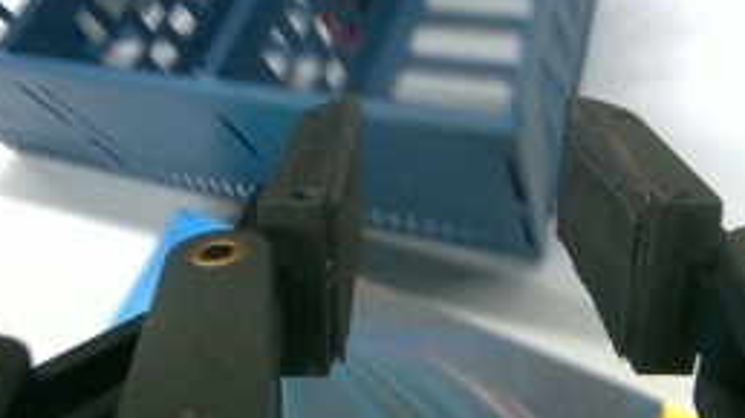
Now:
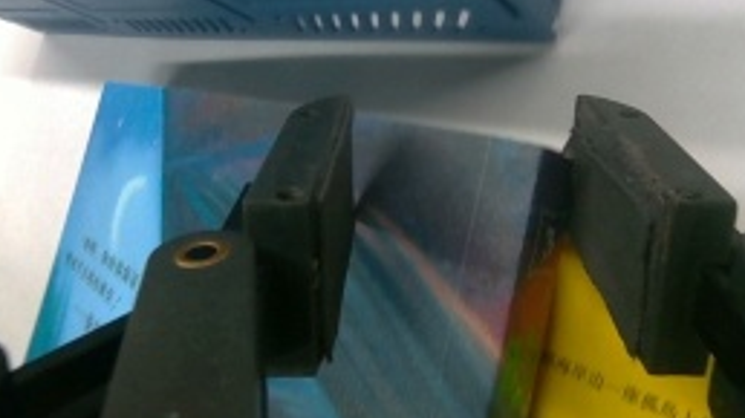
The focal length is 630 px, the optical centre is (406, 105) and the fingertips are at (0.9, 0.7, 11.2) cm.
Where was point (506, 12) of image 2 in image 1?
[523, 236]
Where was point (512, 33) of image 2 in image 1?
[508, 249]
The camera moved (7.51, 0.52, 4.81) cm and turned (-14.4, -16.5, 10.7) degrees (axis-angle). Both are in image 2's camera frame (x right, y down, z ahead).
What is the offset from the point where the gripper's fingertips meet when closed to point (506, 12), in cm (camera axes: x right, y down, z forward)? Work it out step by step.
Match in image 1: (523, 236)
Lens distortion: small
Without the rotation = (523, 236) rotated by (14.4, 16.5, -10.7) degrees = (733, 37)
Shift in x = 733 - 506 = 227 px
Pixels from centre = 733 - 406 = 327 px
Depth = (focal length × move right - pixels from centre × move ahead) / shift = (630 × 7.51 - 327 × 4.81) / 227 = (4731.3 - 1572.87) / 227 = 3158.43 / 227 = 13.9 cm
Right of the camera = (x - centre x) × depth / focal length = (506 - 406) × 13.9 / 630 = 2.2 cm
Down from the camera = (y - centre y) × depth / focal length = (12 - 105) × 13.9 / 630 = -2.1 cm
Offset = (right, down, depth) - fingertips = (2.2, -2.1, 13.9) - (0.9, 0.7, 11.2) = (1.3, -2.8, 2.7) cm
Is that point where the fingertips would close? no
